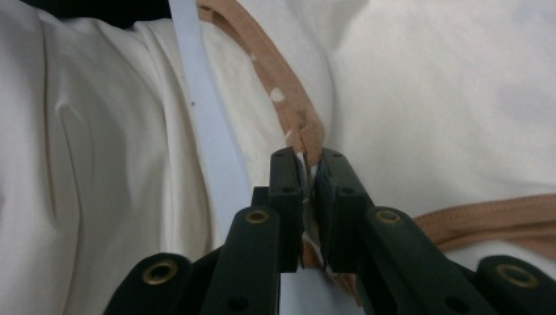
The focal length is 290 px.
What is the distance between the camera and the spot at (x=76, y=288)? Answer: 5.0 inches.
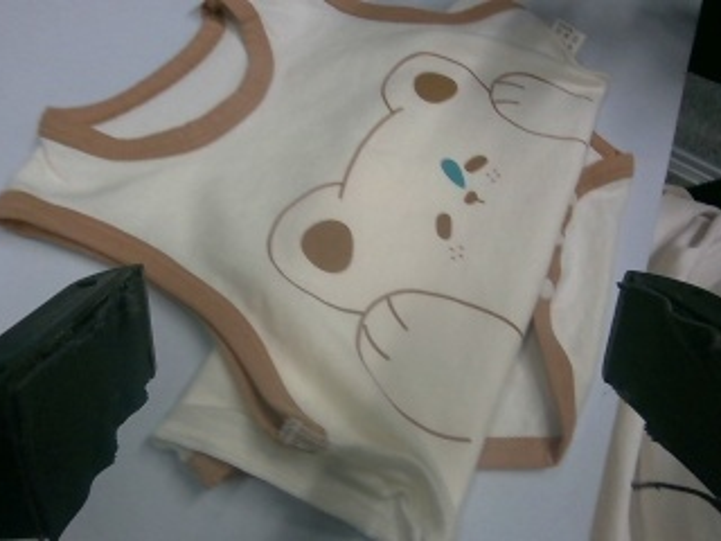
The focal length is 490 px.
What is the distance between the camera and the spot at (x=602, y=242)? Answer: 8.8 inches.
